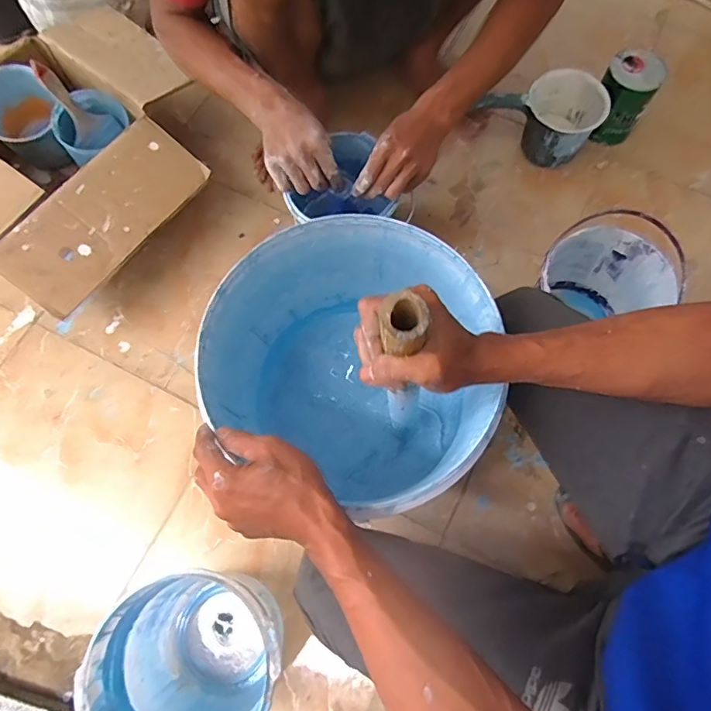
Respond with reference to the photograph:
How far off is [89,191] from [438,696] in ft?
2.797

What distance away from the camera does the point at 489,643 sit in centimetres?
47.6

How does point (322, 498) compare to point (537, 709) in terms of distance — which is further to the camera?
point (537, 709)

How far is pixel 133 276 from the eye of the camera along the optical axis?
93.5cm

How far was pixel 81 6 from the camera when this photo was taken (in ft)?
3.120

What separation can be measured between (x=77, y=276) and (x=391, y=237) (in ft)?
1.764

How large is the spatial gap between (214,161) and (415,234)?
2.123 ft

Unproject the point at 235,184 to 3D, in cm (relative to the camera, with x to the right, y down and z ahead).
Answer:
(-23.6, -33.9, 98.0)

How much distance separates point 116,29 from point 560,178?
35.02 inches

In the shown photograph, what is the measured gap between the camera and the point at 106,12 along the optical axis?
930 millimetres

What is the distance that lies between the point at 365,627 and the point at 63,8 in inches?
46.69

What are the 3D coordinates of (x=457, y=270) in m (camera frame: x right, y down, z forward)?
(0.111, -0.092, 0.523)

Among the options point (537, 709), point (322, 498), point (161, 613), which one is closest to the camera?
point (322, 498)

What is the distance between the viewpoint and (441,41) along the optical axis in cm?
86.1

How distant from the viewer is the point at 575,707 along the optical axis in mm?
438

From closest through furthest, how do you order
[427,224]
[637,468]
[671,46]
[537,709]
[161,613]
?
[537,709]
[637,468]
[161,613]
[427,224]
[671,46]

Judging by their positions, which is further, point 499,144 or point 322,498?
point 499,144

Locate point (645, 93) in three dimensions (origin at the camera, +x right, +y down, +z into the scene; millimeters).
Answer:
(517, -466, 852)

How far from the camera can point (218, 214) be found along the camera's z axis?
3.197ft

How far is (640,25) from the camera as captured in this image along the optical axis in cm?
108.6

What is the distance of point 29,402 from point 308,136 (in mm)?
651

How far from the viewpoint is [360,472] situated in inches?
27.19

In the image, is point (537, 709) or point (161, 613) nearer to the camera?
point (537, 709)
